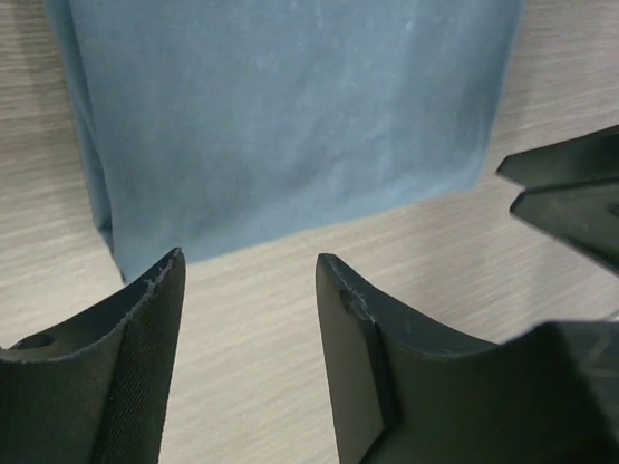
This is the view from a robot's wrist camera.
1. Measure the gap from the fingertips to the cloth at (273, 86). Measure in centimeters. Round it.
About 10 centimeters.
